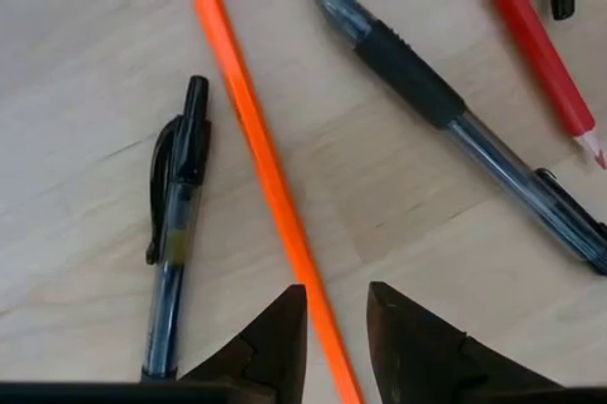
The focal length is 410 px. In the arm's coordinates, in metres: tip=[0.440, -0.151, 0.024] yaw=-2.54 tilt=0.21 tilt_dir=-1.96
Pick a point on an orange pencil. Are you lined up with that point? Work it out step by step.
Orange pencil: at (287, 213)
Spot straight below the gripper: (308, 273)
Offset right in the image ≈ -0.007 m
Offset up in the image ≈ 0.020 m
Image right, in the arm's axes = (cos(yaw), sin(yaw)) = (cos(-2.54), sin(-2.54)) = (-0.824, -0.566)
Image up, in the arm's axes = (-sin(yaw), cos(yaw)) = (0.566, -0.824)
Move = offset right × image right + offset up × image up = -0.007 × (-0.824, -0.566) + 0.020 × (0.566, -0.824) = (0.017, -0.013) m
New position = tip + move = (0.440, -0.151) + (0.017, -0.013) = (0.457, -0.164) m
Length of the move = √(0.017² + (-0.013)²) = 0.021 m
Lined up (within 0.02 m)? 0.021 ≥ 0.02, so no
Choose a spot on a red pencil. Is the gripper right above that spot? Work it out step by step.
Red pencil: at (538, 45)
Spot straight below the gripper: (308, 273)
Offset right in the image ≈ 0.068 m
Offset up in the image ≈ 0.070 m
Image right, in the arm's axes = (cos(yaw), sin(yaw)) = (cos(-2.54), sin(-2.54)) = (-0.824, -0.566)
Image up, in the arm's axes = (-sin(yaw), cos(yaw)) = (0.566, -0.824)
Move = offset right × image right + offset up × image up = 0.068 × (-0.824, -0.566) + 0.070 × (0.566, -0.824) = (-0.016, -0.096) m
New position = tip + move = (0.440, -0.151) + (-0.016, -0.096) = (0.424, -0.247) m
Length of the move = √((-0.016)² + (-0.096)²) = 0.097 m
Lined up (within 0.02 m)? 0.097 ≥ 0.02, so no
